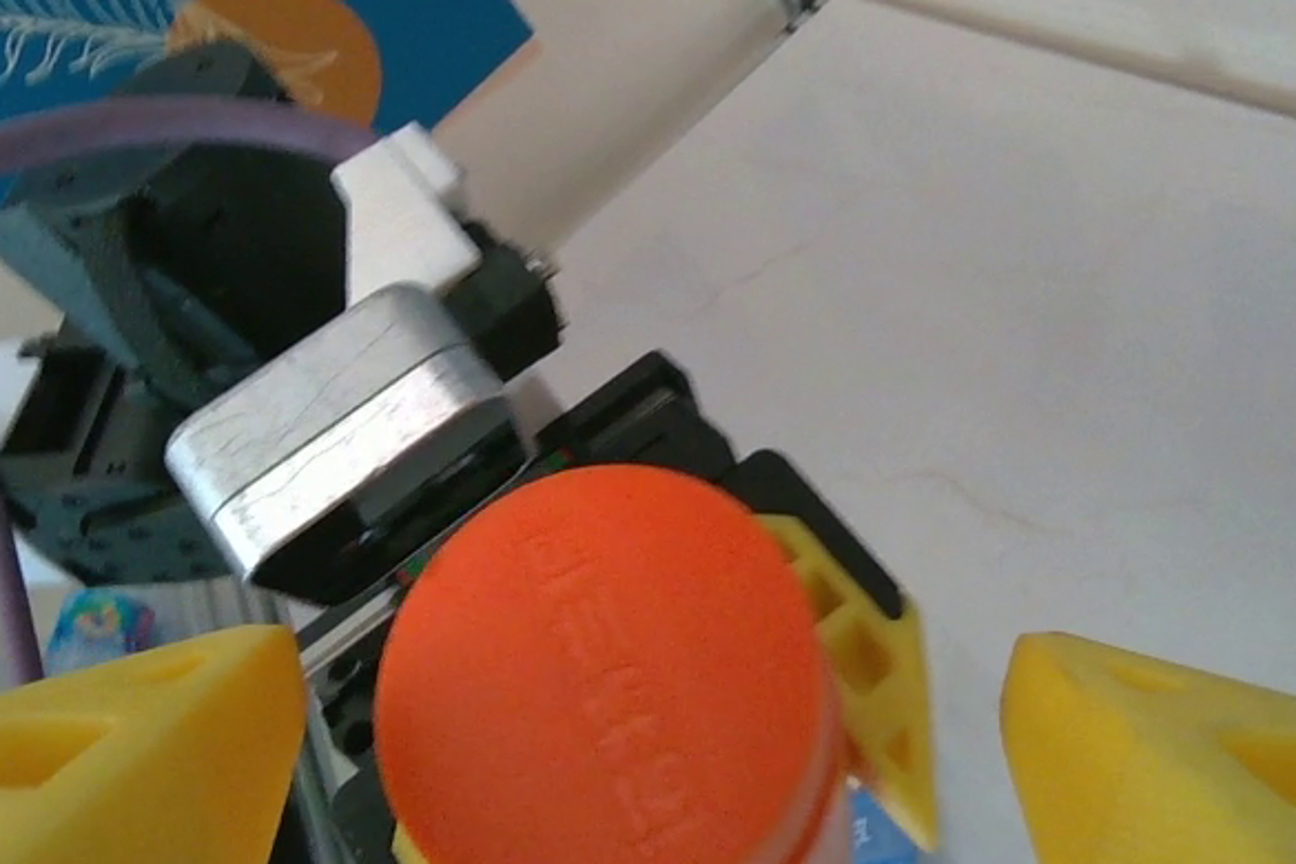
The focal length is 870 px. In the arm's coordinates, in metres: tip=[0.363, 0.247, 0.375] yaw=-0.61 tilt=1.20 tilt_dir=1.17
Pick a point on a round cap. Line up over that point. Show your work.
Round cap: at (608, 707)
Where the gripper would land: (652, 670)
Error right in the image ≈ -0.002 m
Error up in the image ≈ -0.005 m
Image right, in the arm's axes = (cos(yaw), sin(yaw)) = (cos(-0.61), sin(-0.61)) = (0.820, -0.573)
Image up, in the arm's axes = (-sin(yaw), cos(yaw)) = (0.573, 0.820)
Move = error right * image right + error up * image up = -0.002 * (0.820, -0.573) + (-0.005) * (0.573, 0.820) = (-0.005, -0.003) m
New position = tip + move = (0.363, 0.247) + (-0.005, -0.003) = (0.358, 0.244) m
Distance to move = sqrt((-0.005)^2 + (-0.003)^2) = 0.006 m
Lined up before the move (within 0.02 m)? 0.006 < 0.02, so yes
